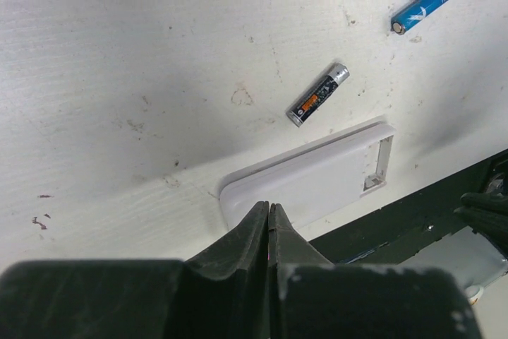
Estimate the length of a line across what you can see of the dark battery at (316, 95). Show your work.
Actual span ≈ 4.2 cm
Edge pixels: (292, 120), (345, 66)
Apparent span = √((345 − 292)² + (120 − 66)²) = 76 px
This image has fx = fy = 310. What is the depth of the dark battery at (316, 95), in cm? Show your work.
Depth = focal length × actual span ÷ apparent span = 310 × 4.2 ÷ 76 = 17.1 cm
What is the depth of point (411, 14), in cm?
17.2
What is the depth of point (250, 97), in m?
0.160
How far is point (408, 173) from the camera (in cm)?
28.3
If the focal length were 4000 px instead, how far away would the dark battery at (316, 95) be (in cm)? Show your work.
Depth = focal length × actual span ÷ apparent span = 4000 × 4.2 ÷ 76 = 221.1 cm
